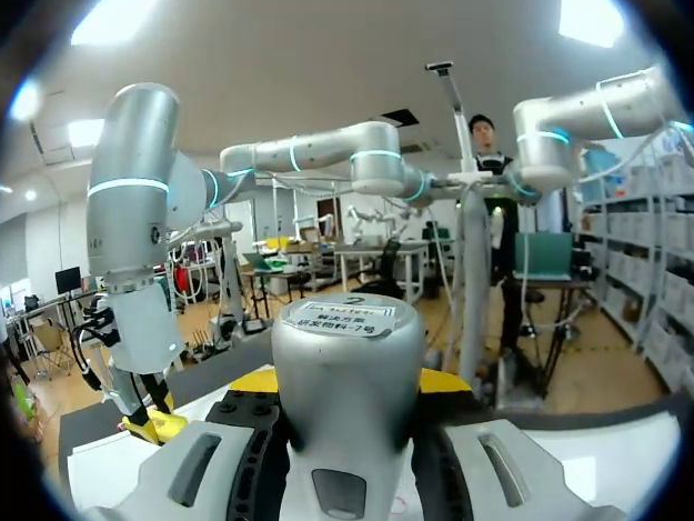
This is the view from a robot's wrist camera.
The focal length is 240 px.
Operator: Tell me the distance from the camera to the surface at <423, 394>. Roughly is fine. Say it as you would aloud.
Robot: Seven centimetres.
Operator: Tell me the distance from the camera to the flat round cap at pixel <345, 318>. Roughly is fine. Say it as you would aloud.
Robot: Seven centimetres.
Operator: Tell me the distance from the camera to the surface at <212, 353>. Roughly is fine. Say it as you would aloud.
Robot: One hundred seventy centimetres.
